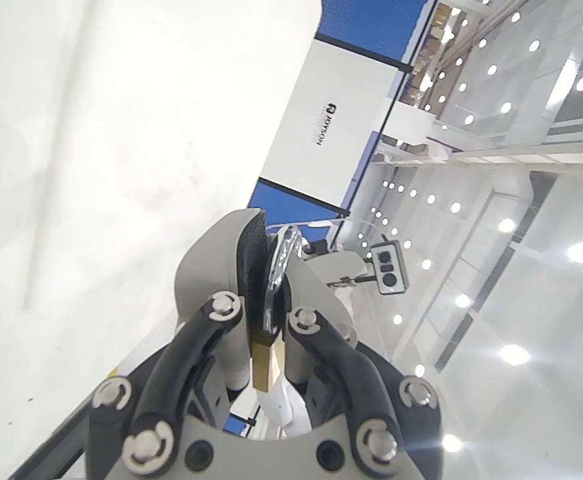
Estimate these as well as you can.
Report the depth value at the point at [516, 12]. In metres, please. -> 4.595m
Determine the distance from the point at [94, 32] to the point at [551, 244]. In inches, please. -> 189.8in
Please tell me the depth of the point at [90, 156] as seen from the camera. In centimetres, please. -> 18.3cm
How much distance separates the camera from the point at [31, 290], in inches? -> 7.1in
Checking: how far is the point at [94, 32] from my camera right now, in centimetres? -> 14.8cm
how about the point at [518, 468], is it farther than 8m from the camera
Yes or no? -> No
